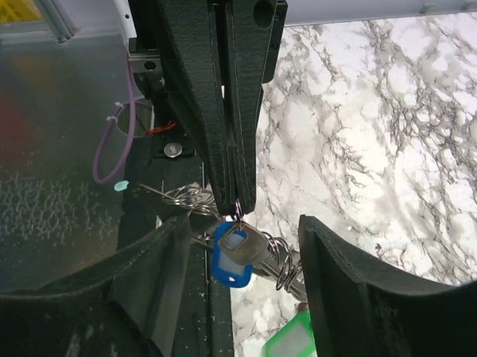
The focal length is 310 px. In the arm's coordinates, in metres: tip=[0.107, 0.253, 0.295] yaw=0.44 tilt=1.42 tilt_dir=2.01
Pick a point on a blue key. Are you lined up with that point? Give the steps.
Blue key: at (232, 274)
Where the gripper would land, going straight down: (244, 223)
Error right in the image ≈ -0.006 m
Error up in the image ≈ -0.023 m
Image right, in the arm's axes = (cos(yaw), sin(yaw)) = (cos(0.44), sin(0.44)) = (0.905, 0.426)
Image up, in the arm's axes = (-sin(yaw), cos(yaw)) = (-0.426, 0.905)
Move = error right * image right + error up * image up = -0.006 * (0.905, 0.426) + (-0.023) * (-0.426, 0.905) = (0.004, -0.023) m
Target = tip + move = (0.107, 0.253) + (0.004, -0.023) = (0.111, 0.230) m
Distance to move = sqrt(0.004^2 + (-0.023)^2) = 0.023 m
Lined up (within 0.02 m)? 0.023 >= 0.02, so no
